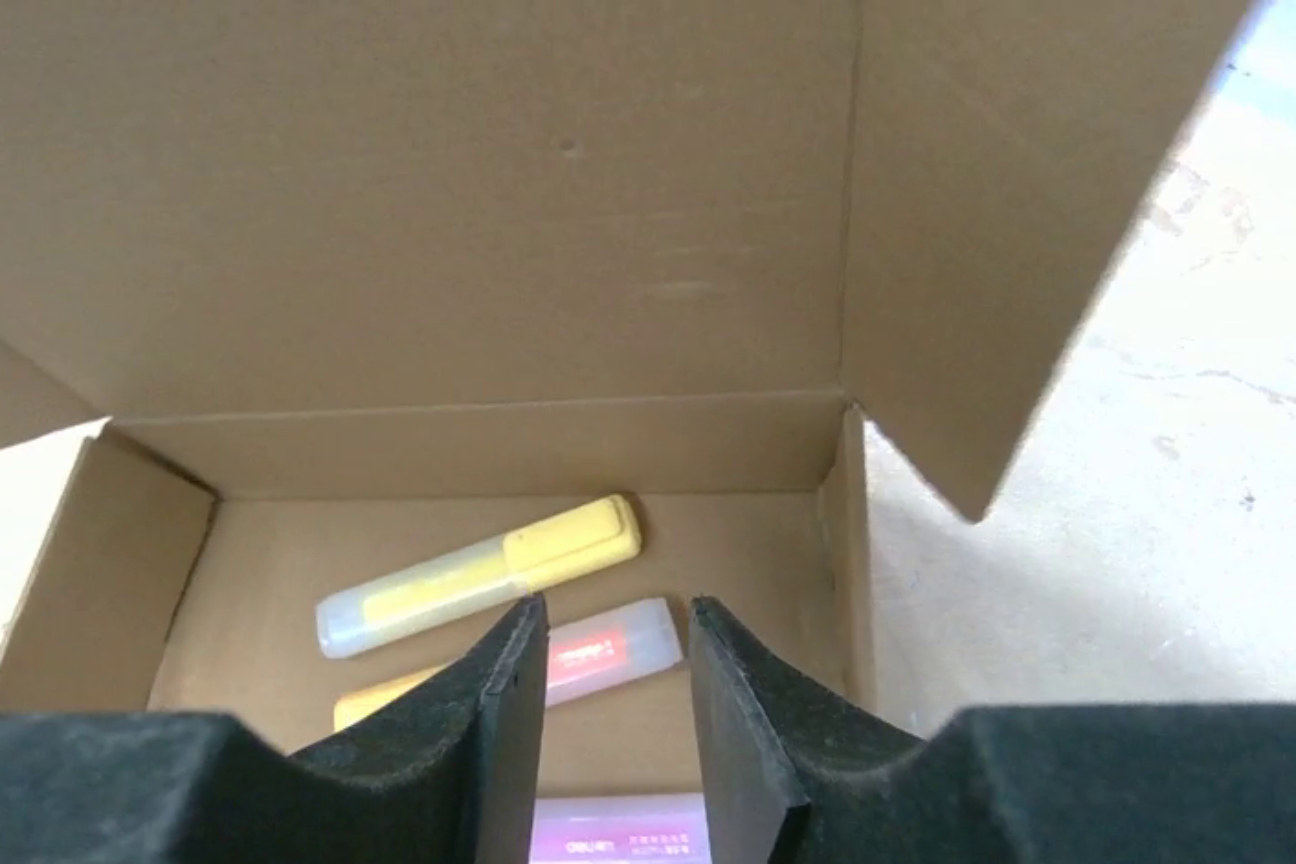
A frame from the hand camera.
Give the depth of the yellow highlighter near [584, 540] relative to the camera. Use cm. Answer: Around 26.9 cm.
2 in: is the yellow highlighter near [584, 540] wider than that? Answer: No.
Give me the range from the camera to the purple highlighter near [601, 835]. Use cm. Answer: Around 23.5 cm.
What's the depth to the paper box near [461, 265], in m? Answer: Around 0.189 m.
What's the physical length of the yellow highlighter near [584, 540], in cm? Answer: Around 11.9 cm.
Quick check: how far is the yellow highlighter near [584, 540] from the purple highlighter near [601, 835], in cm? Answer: Around 9.1 cm.
